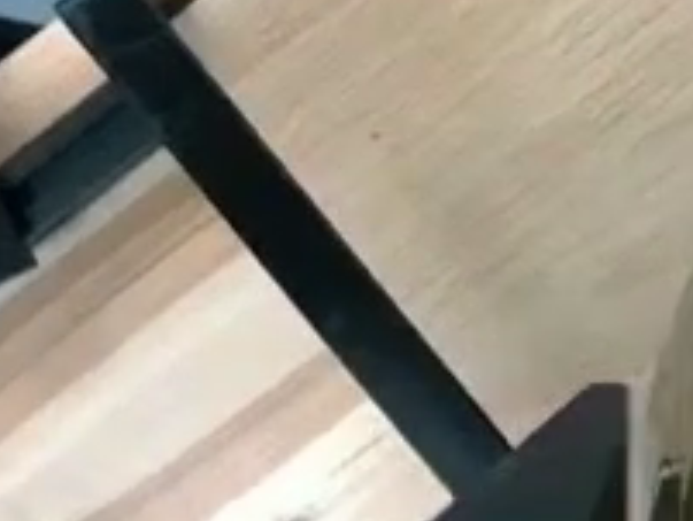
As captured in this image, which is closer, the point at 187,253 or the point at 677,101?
the point at 677,101

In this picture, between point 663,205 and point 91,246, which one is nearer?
point 663,205

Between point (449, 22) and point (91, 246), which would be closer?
point (449, 22)

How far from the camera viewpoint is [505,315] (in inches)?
7.40

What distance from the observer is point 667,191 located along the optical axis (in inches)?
7.11

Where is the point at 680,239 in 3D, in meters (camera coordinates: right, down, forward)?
(0.055, -0.003, 0.181)

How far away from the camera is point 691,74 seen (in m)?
0.177

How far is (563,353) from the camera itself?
0.614 feet

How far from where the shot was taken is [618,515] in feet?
0.264

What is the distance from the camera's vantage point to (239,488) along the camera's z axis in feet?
1.171

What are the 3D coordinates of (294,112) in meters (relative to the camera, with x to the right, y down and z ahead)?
(-0.007, -0.024, 0.190)

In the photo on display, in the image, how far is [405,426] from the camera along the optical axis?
16.9 cm

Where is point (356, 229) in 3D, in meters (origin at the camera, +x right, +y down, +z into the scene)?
(0.003, -0.005, 0.191)

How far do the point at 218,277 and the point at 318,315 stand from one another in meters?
0.183

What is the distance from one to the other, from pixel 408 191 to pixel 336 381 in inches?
6.58

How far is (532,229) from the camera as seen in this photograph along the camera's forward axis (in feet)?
0.609

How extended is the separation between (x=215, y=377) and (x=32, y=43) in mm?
108

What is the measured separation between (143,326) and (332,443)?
0.065 m

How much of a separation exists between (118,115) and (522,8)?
17.7 centimetres

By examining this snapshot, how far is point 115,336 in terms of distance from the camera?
357 millimetres

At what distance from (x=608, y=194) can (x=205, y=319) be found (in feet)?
0.624
